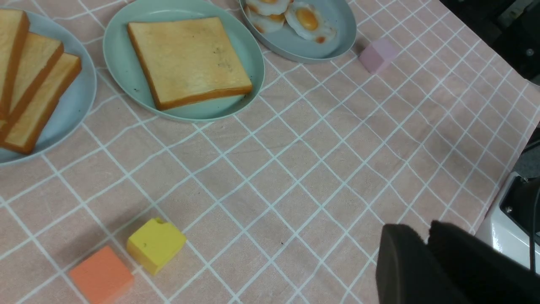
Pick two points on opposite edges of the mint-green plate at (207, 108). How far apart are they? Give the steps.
Actual size ≈ 18.7 cm
Opposite edges: (105, 61), (263, 61)
Size in pixels = 263 - 105 = 158 px
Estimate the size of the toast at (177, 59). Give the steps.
Actual size ≈ 11.7 cm
Opposite edges: (141, 67), (233, 49)
Size in pixels = sqrt((233 - 141)^2 + (67 - 49)^2) = 94 px
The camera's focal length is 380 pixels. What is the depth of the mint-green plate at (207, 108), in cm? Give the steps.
Depth = focal length * actual size / size in pixels = 380 * 18.7 / 158 = 45.0 cm
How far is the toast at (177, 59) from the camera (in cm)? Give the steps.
Depth = focal length * actual size / size in pixels = 380 * 11.7 / 94 = 47.3 cm
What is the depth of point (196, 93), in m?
0.427
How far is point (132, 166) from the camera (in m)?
0.378
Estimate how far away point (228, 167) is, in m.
0.416
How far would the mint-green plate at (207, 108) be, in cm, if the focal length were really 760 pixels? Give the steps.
Depth = focal length * actual size / size in pixels = 760 * 18.7 / 158 = 89.9 cm
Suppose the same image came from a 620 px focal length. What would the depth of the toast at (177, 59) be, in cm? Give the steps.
Depth = focal length * actual size / size in pixels = 620 * 11.7 / 94 = 77.2 cm
